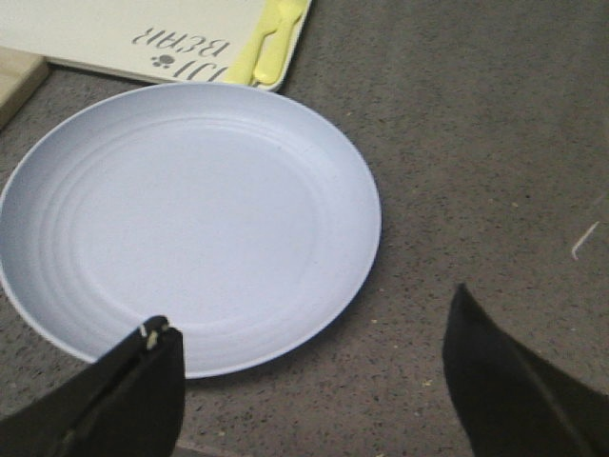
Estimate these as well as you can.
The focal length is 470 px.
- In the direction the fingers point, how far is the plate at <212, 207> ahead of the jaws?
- ~0.207 meters
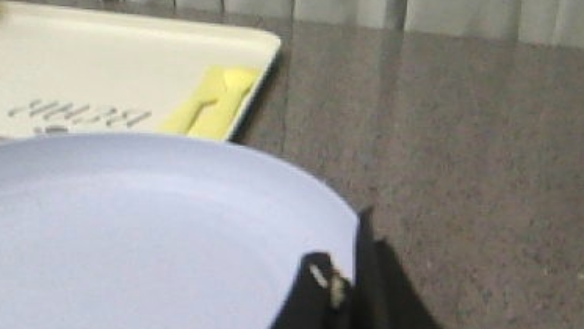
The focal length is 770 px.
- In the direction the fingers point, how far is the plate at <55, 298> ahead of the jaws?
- ~0.170 meters
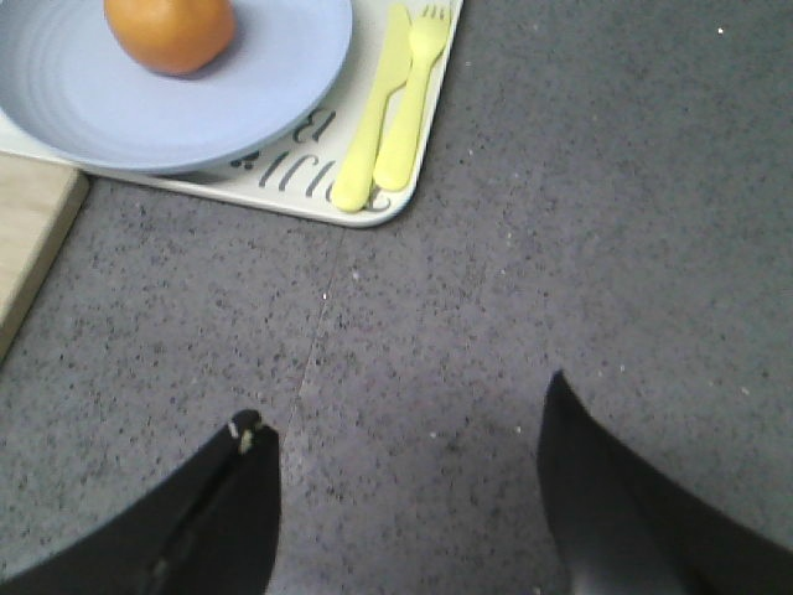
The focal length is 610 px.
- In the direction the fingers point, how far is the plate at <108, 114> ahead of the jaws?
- ~0.302 meters
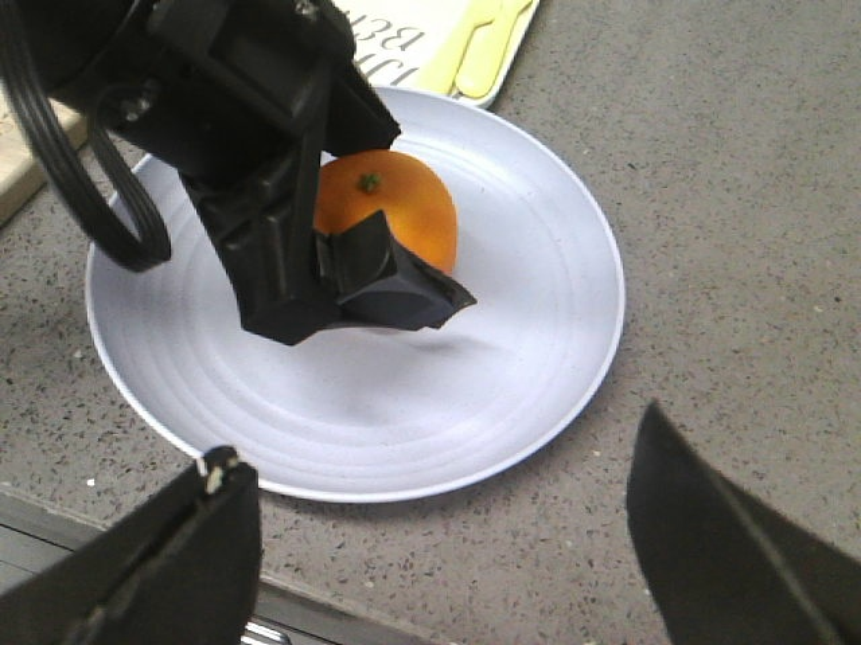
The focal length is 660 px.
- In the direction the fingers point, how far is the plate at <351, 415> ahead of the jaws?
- ~0.141 meters
